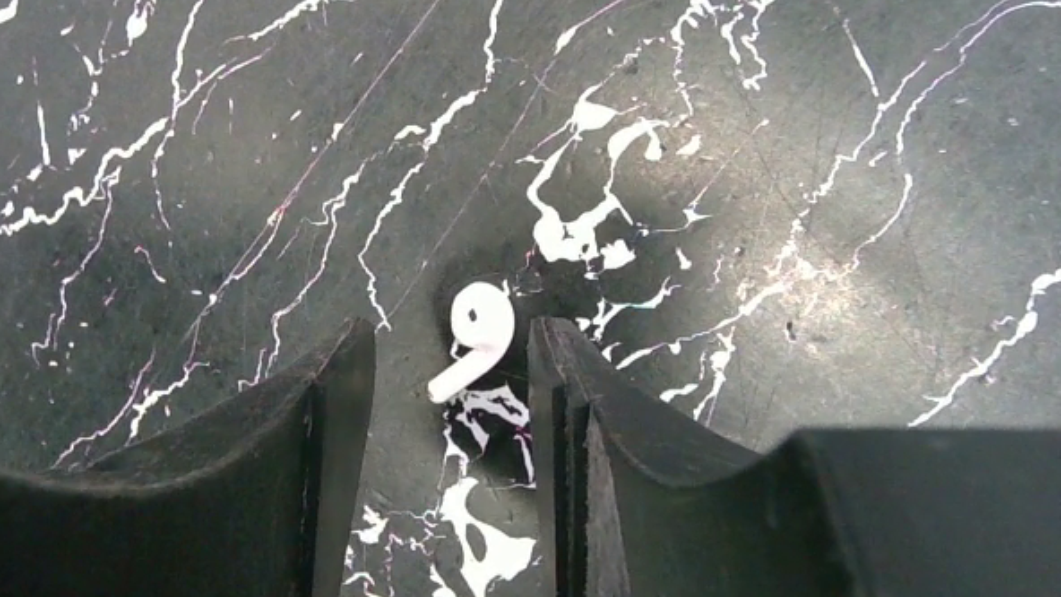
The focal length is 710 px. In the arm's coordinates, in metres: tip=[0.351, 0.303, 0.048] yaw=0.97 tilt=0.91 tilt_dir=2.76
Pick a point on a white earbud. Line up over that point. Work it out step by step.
White earbud: pixel (481, 307)
Spot straight below the gripper: (483, 318)
Offset right in the image ≈ -0.001 m
Offset up in the image ≈ 0.003 m
Image right, in the arm's axes = (cos(yaw), sin(yaw)) = (cos(0.97), sin(0.97)) = (0.565, 0.825)
Image up, in the arm's axes = (-sin(yaw), cos(yaw)) = (-0.825, 0.565)
Move = offset right × image right + offset up × image up = -0.001 × (0.565, 0.825) + 0.003 × (-0.825, 0.565) = (-0.003, 0.001) m
Target = tip + move = (0.351, 0.303) + (-0.003, 0.001) = (0.348, 0.304) m
Length of the move = √((-0.003)² + 0.001²) = 0.003 m
Lined up already (within 0.02 m)? 0.003 < 0.02, so yes
